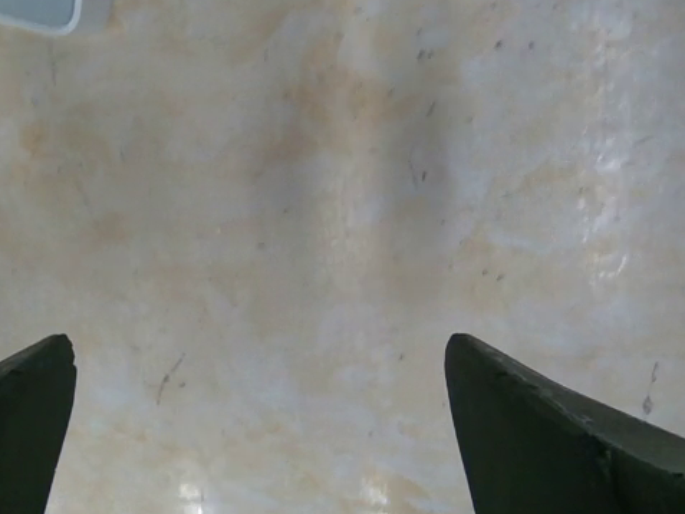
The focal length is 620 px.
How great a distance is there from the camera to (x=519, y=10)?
0.206 m

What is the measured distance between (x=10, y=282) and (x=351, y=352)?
157 millimetres

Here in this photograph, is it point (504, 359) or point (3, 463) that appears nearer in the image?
point (3, 463)

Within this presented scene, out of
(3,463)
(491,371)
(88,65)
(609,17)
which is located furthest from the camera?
(88,65)

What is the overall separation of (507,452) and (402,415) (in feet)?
0.500

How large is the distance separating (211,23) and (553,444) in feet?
0.604

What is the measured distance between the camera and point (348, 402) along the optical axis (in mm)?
264

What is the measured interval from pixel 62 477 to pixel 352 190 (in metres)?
0.213

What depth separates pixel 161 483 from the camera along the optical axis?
295 mm

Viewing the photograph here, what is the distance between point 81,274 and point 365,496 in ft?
0.525

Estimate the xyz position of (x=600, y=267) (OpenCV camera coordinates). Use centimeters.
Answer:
(9.1, 0.4, 23.1)

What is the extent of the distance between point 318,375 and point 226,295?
0.169ft

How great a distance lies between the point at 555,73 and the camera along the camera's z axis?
211 millimetres

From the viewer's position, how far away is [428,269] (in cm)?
24.0

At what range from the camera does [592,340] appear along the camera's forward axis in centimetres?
24.0

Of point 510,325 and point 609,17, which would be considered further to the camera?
point 510,325

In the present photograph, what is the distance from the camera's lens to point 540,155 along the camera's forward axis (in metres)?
0.221

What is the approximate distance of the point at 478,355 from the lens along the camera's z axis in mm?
130

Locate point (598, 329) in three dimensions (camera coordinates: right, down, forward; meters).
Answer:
(0.093, 0.027, 0.239)

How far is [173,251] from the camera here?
252mm

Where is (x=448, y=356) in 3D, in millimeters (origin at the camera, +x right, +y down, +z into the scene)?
(25, 24, 152)

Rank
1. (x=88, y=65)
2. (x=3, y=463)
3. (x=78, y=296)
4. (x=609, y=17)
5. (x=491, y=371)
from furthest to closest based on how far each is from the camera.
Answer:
(x=78, y=296) → (x=88, y=65) → (x=609, y=17) → (x=491, y=371) → (x=3, y=463)

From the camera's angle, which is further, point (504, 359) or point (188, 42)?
point (188, 42)
